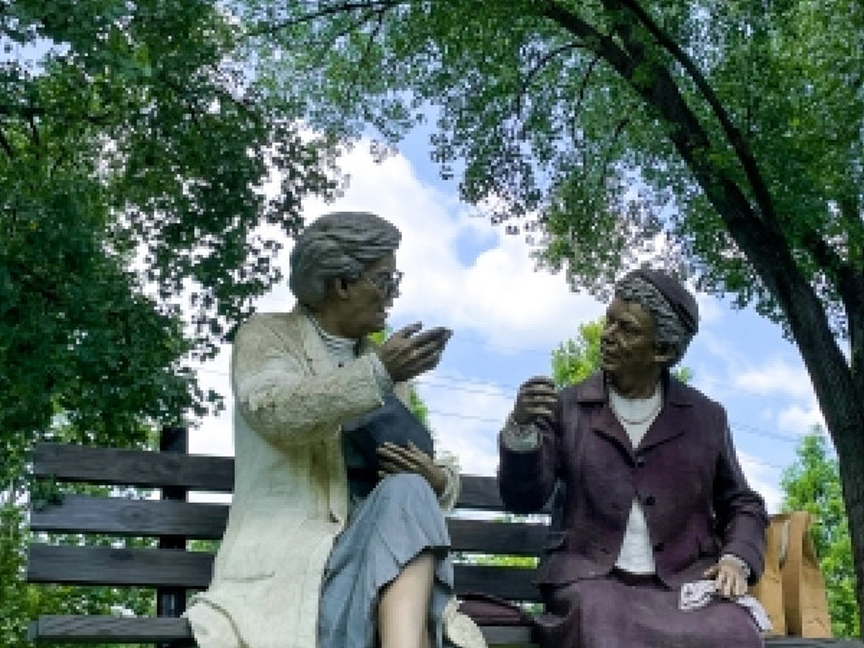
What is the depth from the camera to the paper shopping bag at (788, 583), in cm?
514.8
